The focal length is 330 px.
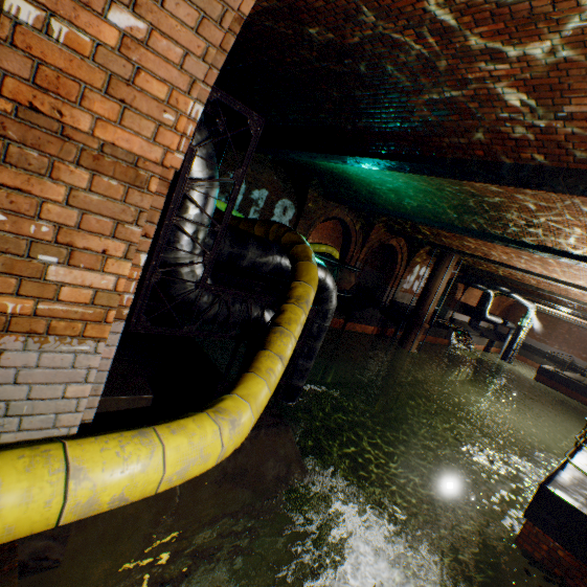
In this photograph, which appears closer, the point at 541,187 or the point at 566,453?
the point at 541,187

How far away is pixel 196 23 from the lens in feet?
4.71

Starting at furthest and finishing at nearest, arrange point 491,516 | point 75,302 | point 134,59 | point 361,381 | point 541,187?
point 361,381, point 491,516, point 541,187, point 75,302, point 134,59

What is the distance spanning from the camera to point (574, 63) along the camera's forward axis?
290cm

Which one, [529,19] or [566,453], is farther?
[566,453]

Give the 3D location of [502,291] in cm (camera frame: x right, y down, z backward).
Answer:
(1533, -16, -2407)

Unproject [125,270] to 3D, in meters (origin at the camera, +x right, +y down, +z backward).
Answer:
(-0.90, -0.12, -1.81)

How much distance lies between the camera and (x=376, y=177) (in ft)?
31.4

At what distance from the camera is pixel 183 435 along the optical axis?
2.25 m

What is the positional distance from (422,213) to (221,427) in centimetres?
1000

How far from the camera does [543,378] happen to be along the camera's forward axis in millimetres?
25873

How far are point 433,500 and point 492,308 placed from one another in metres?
27.6

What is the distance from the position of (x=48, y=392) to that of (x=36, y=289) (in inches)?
23.3

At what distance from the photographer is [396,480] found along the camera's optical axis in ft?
45.2

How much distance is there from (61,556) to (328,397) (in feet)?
52.3

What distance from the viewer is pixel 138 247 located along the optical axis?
2.08 metres

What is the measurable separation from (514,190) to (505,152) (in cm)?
235

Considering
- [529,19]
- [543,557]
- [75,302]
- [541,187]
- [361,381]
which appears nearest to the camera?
[75,302]

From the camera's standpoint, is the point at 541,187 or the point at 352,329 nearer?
the point at 541,187

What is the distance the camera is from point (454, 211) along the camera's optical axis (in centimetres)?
926

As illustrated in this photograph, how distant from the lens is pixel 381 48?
384 cm

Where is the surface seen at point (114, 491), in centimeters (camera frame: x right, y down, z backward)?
(-95, 106, -184)

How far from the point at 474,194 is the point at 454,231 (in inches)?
111
